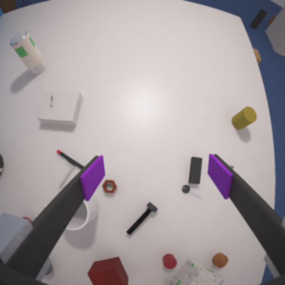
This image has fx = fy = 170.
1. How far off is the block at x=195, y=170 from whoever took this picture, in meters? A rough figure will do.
0.33 meters
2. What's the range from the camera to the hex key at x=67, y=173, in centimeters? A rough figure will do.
33 centimeters
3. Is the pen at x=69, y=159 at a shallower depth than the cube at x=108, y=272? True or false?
false
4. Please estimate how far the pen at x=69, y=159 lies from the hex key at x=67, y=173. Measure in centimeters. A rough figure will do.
3 centimeters
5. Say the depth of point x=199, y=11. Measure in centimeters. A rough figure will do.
49 centimeters
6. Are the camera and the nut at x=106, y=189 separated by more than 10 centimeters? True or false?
true
